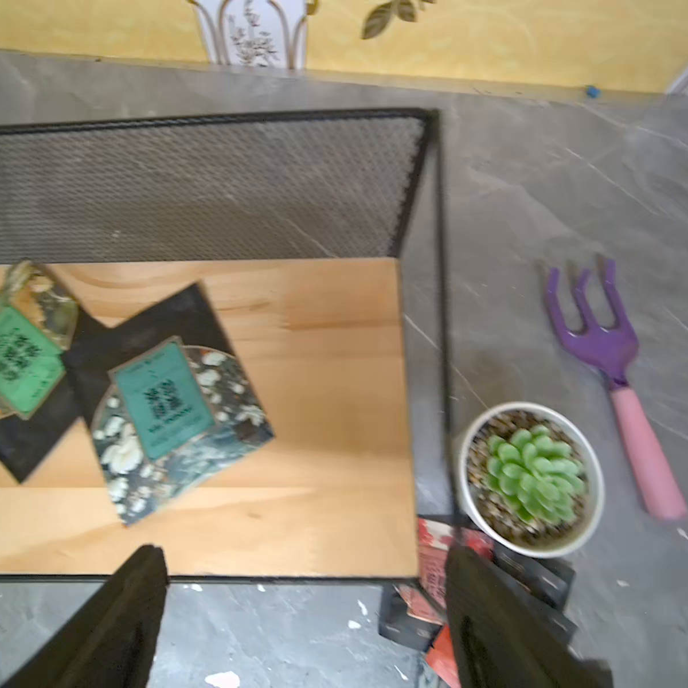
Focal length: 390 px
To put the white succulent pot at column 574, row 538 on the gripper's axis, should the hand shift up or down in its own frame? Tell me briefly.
It's down.

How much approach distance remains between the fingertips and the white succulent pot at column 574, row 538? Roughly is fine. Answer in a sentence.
Ignoring sideways offset, the white succulent pot is ahead of the fingertips along the gripper's axis by 11 centimetres.

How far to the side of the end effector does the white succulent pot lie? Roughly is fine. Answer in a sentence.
The TCP must translate sideways to align with the white succulent pot, by 18 centimetres right.

